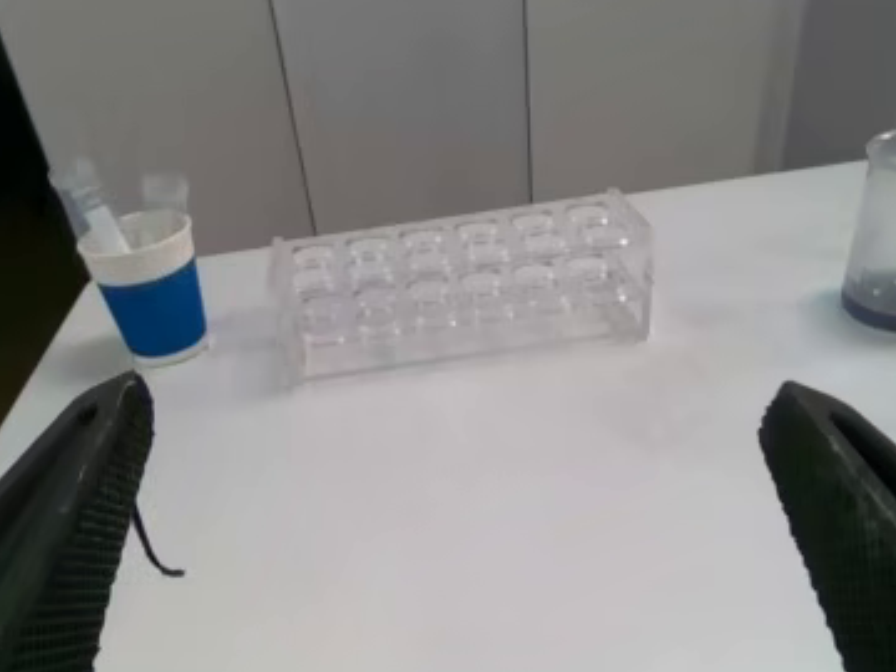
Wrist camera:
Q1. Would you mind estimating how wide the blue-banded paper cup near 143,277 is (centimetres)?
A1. approx. 6.4 centimetres

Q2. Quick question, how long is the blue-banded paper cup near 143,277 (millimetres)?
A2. approx. 103 millimetres

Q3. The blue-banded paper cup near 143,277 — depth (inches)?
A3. approx. 20.9 inches

